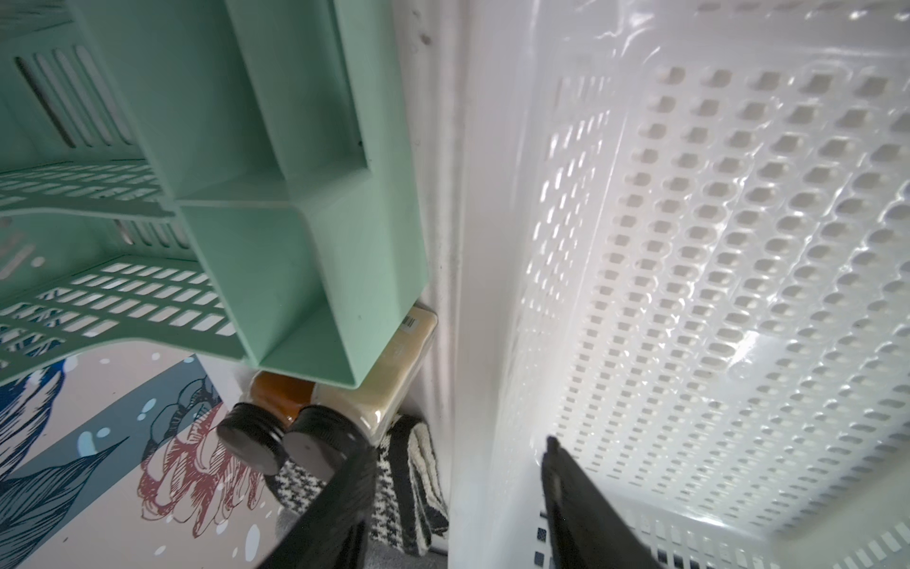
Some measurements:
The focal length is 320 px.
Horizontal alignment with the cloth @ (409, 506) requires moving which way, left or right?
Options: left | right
left
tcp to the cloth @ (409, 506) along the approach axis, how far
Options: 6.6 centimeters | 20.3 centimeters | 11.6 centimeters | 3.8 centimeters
11.6 centimeters
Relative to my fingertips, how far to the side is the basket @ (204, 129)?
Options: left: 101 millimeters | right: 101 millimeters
left: 101 millimeters
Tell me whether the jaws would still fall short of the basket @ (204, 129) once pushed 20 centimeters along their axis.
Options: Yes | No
No
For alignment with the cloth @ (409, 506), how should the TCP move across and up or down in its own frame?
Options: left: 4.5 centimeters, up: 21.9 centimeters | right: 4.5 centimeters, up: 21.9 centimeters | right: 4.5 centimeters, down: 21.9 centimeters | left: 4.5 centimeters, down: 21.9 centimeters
left: 4.5 centimeters, down: 21.9 centimeters
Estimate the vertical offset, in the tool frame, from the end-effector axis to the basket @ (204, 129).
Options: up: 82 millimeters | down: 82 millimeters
up: 82 millimeters
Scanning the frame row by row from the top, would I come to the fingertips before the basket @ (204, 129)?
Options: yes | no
no
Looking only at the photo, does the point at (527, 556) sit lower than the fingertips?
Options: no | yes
yes
